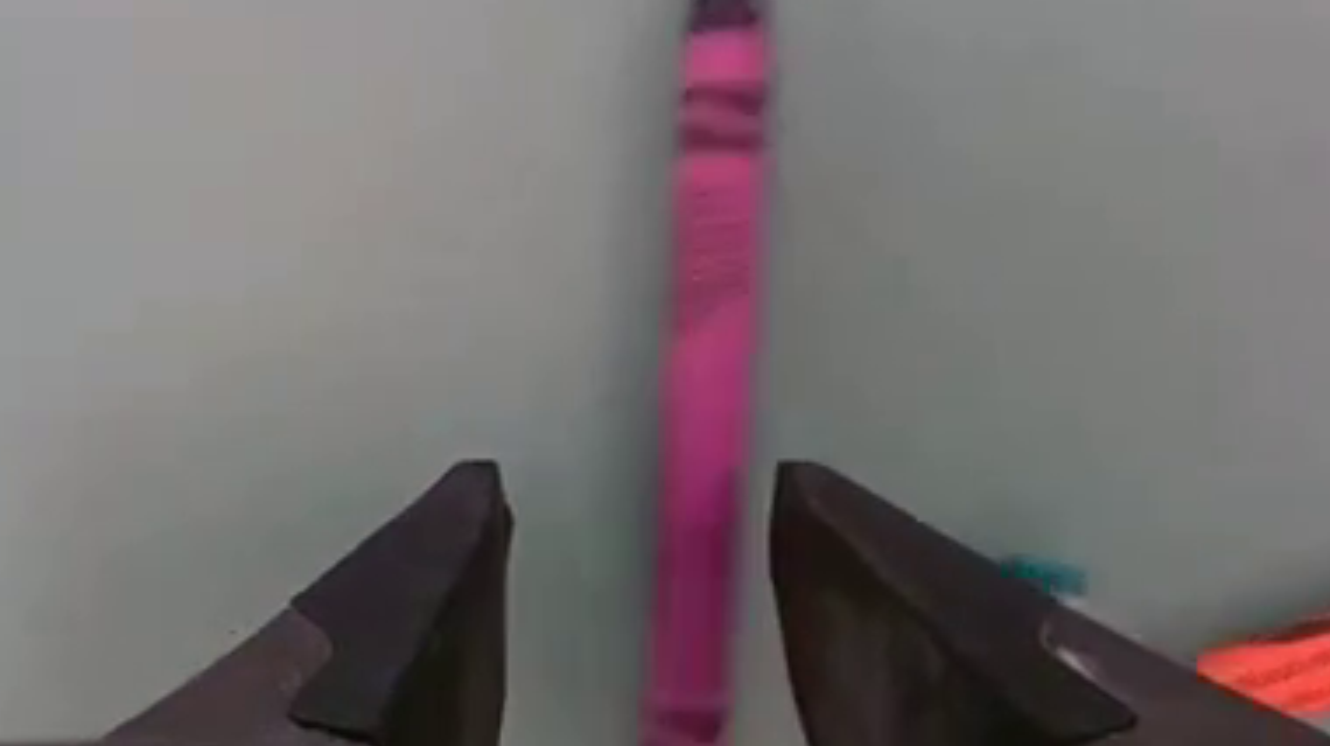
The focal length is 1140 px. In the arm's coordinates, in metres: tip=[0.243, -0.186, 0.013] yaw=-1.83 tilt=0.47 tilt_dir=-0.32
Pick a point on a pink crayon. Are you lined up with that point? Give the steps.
Pink crayon: at (701, 383)
Where the gripper would land: (634, 517)
Error right in the image ≈ 0.006 m
Error up in the image ≈ 0.013 m
Image right, in the arm's axes = (cos(yaw), sin(yaw)) = (cos(-1.83), sin(-1.83)) = (-0.256, -0.967)
Image up, in the arm's axes = (-sin(yaw), cos(yaw)) = (0.967, -0.256)
Move = error right × image right + error up × image up = 0.006 × (-0.256, -0.967) + 0.013 × (0.967, -0.256) = (0.011, -0.009) m
Goal = tip + move = (0.243, -0.186) + (0.011, -0.009) = (0.254, -0.195) m
Length of the move = √(0.011² + (-0.009)²) = 0.014 m
Lined up (within 0.02 m)? 0.014 < 0.02, so yes
